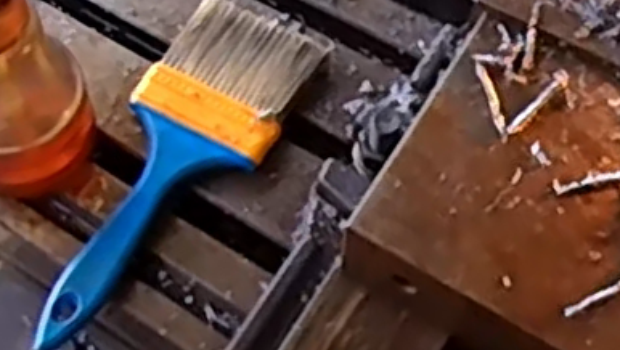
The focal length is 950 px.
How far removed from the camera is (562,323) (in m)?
0.33

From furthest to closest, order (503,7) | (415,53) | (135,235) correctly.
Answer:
1. (415,53)
2. (135,235)
3. (503,7)

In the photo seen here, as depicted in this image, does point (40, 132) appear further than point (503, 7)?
Yes

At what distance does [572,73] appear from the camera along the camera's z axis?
371mm

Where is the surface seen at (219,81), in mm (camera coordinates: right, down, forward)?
(-46, -47, 476)

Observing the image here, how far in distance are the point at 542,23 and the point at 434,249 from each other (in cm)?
10.3

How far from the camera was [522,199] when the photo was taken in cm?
34.7

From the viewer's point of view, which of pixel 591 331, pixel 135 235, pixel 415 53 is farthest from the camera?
pixel 415 53

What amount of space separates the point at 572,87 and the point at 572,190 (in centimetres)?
4.3

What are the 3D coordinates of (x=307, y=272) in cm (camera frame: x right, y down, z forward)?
(-0.2, 4.3, 43.5)

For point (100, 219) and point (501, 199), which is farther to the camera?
point (100, 219)

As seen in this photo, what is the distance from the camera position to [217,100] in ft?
1.54

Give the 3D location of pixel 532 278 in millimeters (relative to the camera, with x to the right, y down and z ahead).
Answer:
(75, 35, 334)

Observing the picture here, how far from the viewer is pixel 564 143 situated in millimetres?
358

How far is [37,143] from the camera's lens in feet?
1.47

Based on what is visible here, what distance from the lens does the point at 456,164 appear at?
353 mm

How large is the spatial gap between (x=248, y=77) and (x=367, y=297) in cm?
15.4

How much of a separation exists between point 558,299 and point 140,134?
0.748ft

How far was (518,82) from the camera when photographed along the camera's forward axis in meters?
0.37

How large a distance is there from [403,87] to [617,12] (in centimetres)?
12.9

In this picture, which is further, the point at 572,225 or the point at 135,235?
the point at 135,235

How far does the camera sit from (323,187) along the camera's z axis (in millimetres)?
450

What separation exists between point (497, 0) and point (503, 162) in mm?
71
